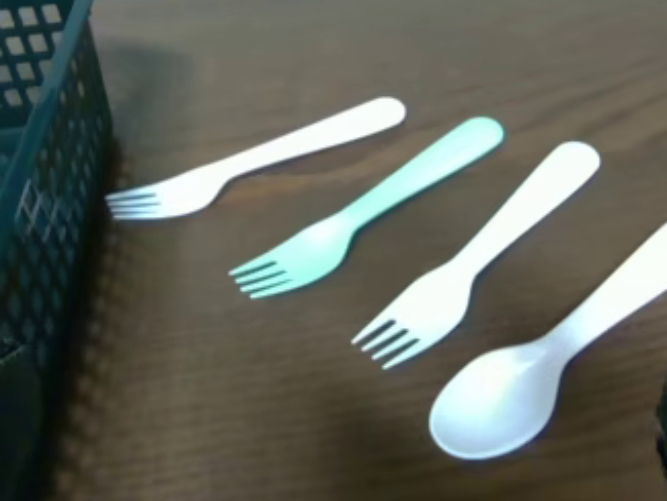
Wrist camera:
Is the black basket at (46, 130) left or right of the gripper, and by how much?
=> Left 11.2 centimeters
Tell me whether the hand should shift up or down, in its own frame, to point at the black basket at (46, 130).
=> Down
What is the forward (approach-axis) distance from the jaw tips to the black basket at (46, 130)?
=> ~15.7 centimeters
